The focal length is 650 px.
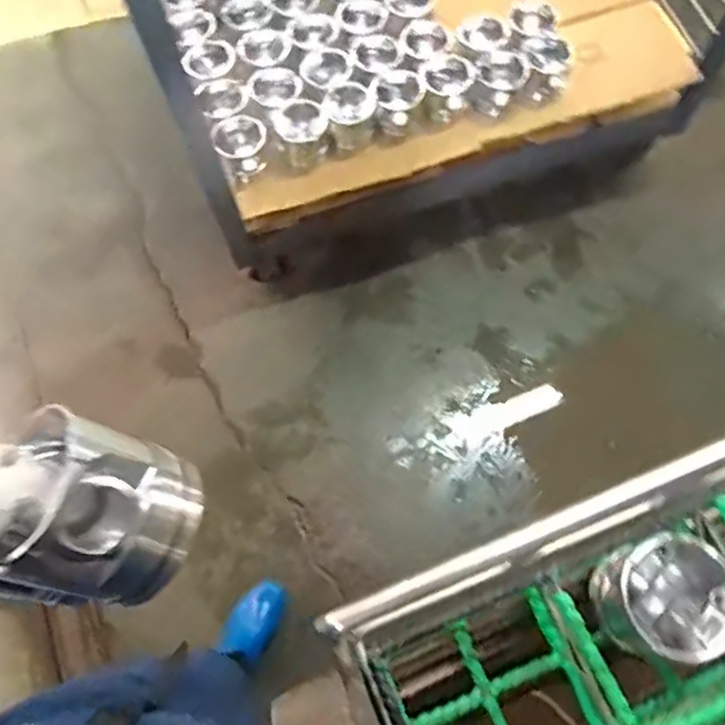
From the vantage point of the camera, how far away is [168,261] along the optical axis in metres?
1.55

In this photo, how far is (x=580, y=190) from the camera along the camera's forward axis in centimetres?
156.0

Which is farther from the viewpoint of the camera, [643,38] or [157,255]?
[157,255]

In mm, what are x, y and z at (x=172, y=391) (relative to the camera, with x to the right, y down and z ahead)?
(-413, 64, 1417)

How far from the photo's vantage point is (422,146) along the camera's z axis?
4.110ft

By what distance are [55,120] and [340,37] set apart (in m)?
0.85

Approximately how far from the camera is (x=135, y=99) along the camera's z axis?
1653mm

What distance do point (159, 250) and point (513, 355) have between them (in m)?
0.88

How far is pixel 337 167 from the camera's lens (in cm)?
126.1

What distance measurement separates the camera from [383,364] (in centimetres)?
142.9

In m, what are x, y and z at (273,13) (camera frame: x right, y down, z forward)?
(-0.177, -0.695, 1.302)

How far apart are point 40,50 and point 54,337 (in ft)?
2.76

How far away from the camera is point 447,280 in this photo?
1.48 m

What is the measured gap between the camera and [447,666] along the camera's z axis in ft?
2.00

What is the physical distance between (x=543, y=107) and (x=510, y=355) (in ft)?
1.67

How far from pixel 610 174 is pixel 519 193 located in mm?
215

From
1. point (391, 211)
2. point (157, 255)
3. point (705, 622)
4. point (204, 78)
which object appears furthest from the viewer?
point (157, 255)

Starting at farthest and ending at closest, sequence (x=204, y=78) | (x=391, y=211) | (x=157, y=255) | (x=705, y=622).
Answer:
(x=157, y=255), (x=391, y=211), (x=204, y=78), (x=705, y=622)

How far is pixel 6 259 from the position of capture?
1703 millimetres

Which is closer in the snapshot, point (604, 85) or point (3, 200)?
point (604, 85)

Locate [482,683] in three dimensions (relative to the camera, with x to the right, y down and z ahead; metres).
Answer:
(0.106, 0.284, 0.575)

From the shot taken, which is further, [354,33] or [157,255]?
[157,255]

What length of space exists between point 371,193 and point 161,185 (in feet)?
1.89
